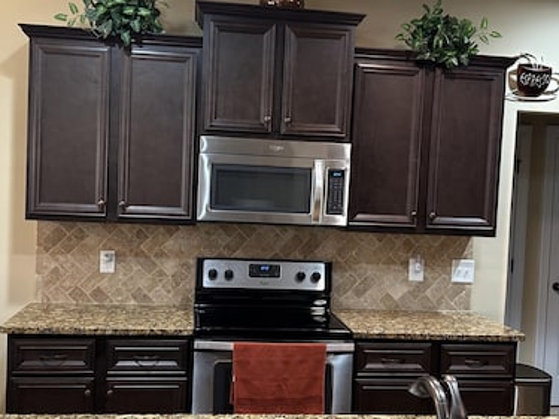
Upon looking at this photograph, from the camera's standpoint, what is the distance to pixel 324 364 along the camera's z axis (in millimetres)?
2916

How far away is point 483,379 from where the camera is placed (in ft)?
10.4

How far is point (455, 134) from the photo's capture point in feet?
11.1

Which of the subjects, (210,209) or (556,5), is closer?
(210,209)

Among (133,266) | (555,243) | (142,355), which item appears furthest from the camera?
(555,243)

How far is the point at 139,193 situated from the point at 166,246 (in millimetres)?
455

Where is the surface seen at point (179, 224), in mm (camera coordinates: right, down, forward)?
(-504, 76, 3244)

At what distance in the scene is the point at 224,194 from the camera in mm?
3217

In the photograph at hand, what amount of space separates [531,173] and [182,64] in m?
3.01

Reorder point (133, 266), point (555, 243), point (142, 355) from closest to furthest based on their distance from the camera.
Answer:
point (142, 355), point (133, 266), point (555, 243)

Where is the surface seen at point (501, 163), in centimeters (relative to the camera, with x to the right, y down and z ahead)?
(128, -27, 372)

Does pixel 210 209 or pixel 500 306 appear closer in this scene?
pixel 210 209

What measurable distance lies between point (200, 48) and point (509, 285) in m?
3.12

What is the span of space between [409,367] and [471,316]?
706 millimetres

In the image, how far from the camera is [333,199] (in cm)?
326

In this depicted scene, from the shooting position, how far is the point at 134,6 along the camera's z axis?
311cm

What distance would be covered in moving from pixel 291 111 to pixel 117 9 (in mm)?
971

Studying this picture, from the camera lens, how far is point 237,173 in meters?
3.22

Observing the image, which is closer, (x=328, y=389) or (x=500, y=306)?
(x=328, y=389)

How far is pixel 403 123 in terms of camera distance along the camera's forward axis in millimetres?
3363

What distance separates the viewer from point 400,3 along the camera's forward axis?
3.68m

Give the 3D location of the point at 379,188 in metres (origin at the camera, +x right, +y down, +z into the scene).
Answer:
(0.52, -0.11, 3.36)

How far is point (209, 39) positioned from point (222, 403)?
5.74ft
